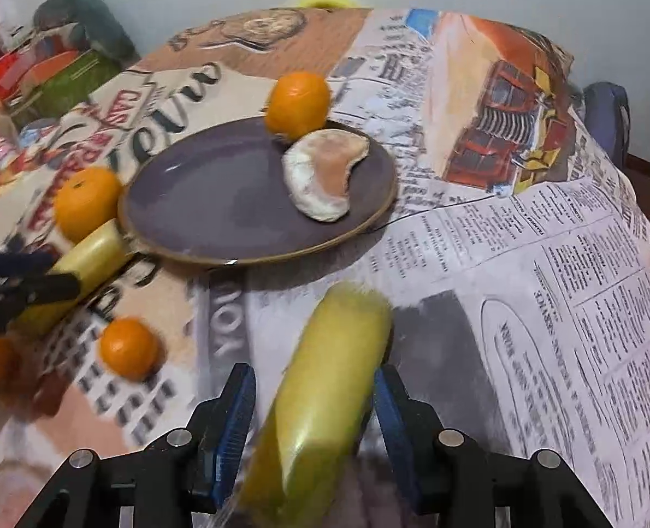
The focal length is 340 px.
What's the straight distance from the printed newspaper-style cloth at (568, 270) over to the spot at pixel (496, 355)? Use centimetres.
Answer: 7.9 cm
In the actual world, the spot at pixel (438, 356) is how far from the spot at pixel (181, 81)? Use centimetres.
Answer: 43.2 cm
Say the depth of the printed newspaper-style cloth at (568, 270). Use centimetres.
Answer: 16.8 cm
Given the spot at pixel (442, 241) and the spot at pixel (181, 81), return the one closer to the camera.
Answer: the spot at pixel (442, 241)
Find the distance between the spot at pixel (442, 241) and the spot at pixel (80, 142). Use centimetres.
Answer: 40.6 cm
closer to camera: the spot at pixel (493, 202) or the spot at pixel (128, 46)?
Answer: the spot at pixel (493, 202)
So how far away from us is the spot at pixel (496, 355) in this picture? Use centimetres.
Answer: 14.8 cm
